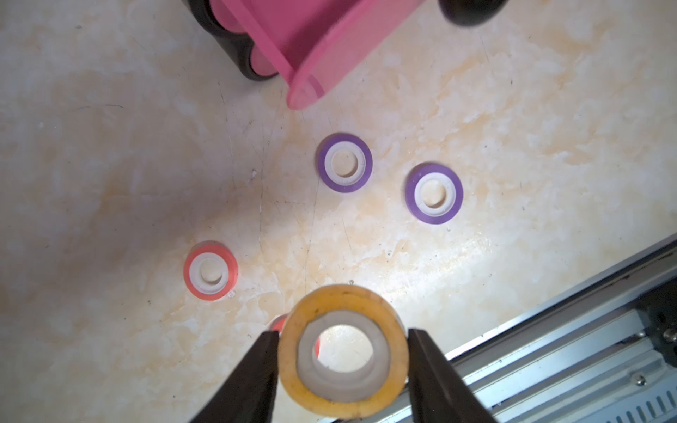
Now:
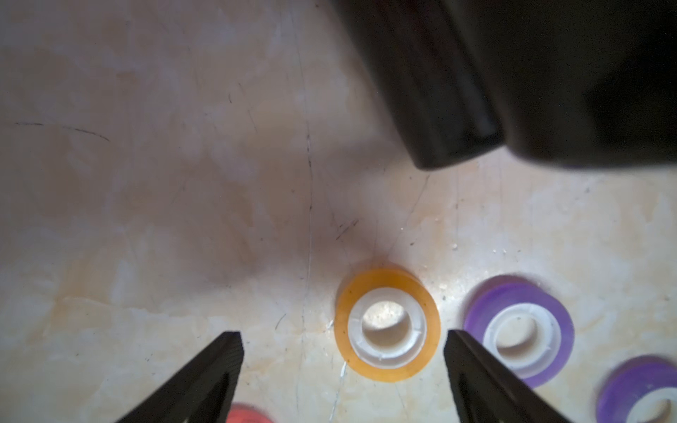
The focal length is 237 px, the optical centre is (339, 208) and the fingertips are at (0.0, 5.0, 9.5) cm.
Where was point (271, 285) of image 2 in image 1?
[213, 166]
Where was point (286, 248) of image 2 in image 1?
[218, 143]
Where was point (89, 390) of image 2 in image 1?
[123, 250]
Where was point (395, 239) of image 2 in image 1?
[272, 126]
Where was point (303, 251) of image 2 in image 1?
[227, 143]
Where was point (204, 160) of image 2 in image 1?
[170, 107]
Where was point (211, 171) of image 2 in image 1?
[174, 112]
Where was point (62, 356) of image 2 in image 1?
[106, 232]
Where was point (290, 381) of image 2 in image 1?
[232, 221]
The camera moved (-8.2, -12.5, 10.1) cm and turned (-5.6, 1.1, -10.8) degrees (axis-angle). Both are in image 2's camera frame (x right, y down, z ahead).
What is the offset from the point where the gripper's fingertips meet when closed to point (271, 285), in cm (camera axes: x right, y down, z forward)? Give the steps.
Match in image 1: (213, 166)
Lens distortion: small
Corrected for the turn = (213, 166) rotated by (5.6, -1.1, 10.8) degrees = (216, 117)
Parallax in y = 117 - 285 = -168 px
Pixels from centre = 117 - 208 = -91 px
Depth = (focal length · move down - pixels from centre · move ahead) / parallax = (237 · (-12.5) - (-91) · 10.1) / (-168) = (-2962.5 - (-919.1)) / (-168) = -2043.4 / (-168) = 12.2 cm
Right of the camera ≈ -3.5 cm
Down from the camera ≈ 3.7 cm
From the fingertips = (right, down, depth) - fingertips = (-3.5, 3.7, 12.2) - (0.0, 5.0, 9.5) = (-3.5, -1.3, 2.7) cm
Is that point where the fingertips would close? no
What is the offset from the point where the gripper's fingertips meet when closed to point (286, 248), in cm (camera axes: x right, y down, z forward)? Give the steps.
Match in image 1: (218, 143)
Lens distortion: small
Corrected for the turn = (218, 143) rotated by (5.6, -1.1, 10.8) degrees = (225, 93)
Parallax in y = 93 - 248 = -155 px
Pixels from centre = 93 - 208 = -115 px
Depth = (focal length · move down - pixels from centre · move ahead) / parallax = (237 · (-12.5) - (-115) · 10.1) / (-155) = (-2962.5 - (-1161.5)) / (-155) = -1801 / (-155) = 11.6 cm
Right of the camera ≈ -2.6 cm
Down from the camera ≈ 1.8 cm
From the fingertips = (right, down, depth) - fingertips = (-2.6, 1.8, 11.6) - (0.0, 5.0, 9.5) = (-2.6, -3.2, 2.1) cm
Is that point where the fingertips would close? no
